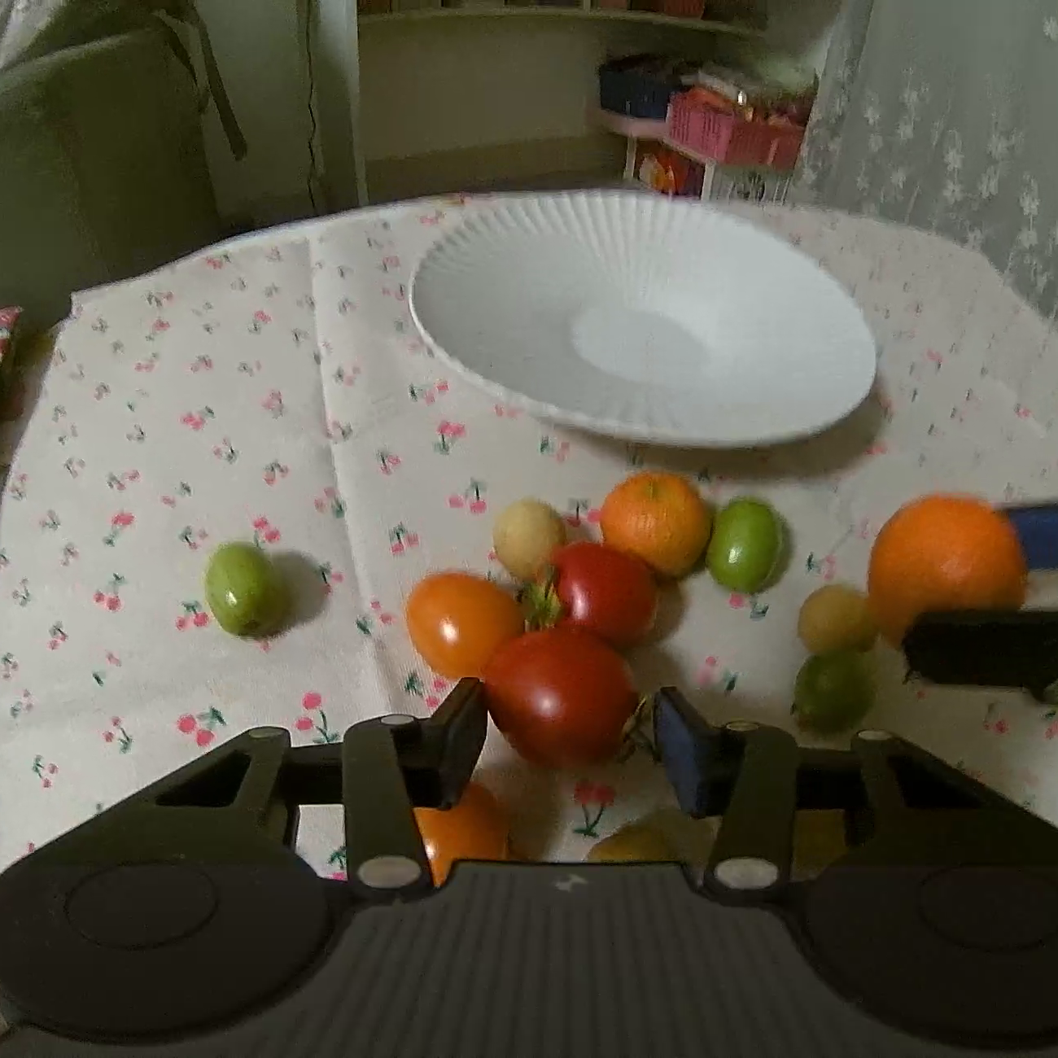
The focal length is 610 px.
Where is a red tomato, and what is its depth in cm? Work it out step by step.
Pixel: (561, 697)
Edges: (544, 629), (580, 765)
Size in pixels = sqrt((580 - 544)^2 + (765 - 629)^2) = 141 px
Physical size ≈ 3.5 cm
Depth = focal length * physical size / size in pixels = 610 * 3.5 / 141 = 15.1 cm
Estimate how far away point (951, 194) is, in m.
0.704
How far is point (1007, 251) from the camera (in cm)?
67.6
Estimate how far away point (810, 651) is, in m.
0.192
